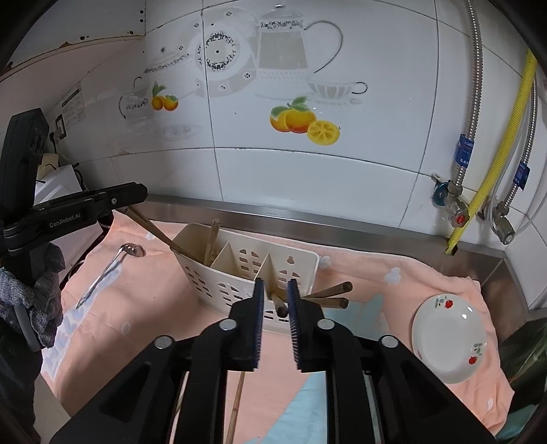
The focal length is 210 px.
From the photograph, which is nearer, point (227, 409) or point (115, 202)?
point (115, 202)

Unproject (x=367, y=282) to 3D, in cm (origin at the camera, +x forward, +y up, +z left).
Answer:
(37.2, -9.8, -18.3)

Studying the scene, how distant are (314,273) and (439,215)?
0.840ft

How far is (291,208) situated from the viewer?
1.199 ft

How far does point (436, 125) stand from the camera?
197 mm

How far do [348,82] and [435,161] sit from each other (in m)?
0.170

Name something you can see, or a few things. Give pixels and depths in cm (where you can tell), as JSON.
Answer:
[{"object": "peach cloth", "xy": [154, 307], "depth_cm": 33.8}, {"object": "small white flowered plate", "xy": [448, 331]}, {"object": "cream slotted utensil caddy", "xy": [236, 273]}, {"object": "long wooden handle", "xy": [154, 229], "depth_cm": 23.4}]

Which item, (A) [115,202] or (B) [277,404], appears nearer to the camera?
(A) [115,202]

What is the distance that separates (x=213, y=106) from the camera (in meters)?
0.275

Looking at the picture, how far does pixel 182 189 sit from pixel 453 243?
0.545 meters

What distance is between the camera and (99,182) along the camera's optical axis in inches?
18.56

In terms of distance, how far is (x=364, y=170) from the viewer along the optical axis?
282 millimetres

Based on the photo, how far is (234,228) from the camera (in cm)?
39.4

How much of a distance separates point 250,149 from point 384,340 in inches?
12.26

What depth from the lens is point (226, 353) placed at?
6.5 centimetres

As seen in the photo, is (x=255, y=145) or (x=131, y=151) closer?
(x=255, y=145)

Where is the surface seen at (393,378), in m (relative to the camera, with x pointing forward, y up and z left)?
(0.045, -0.045, -0.037)

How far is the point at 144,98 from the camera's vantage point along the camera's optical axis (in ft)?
0.911
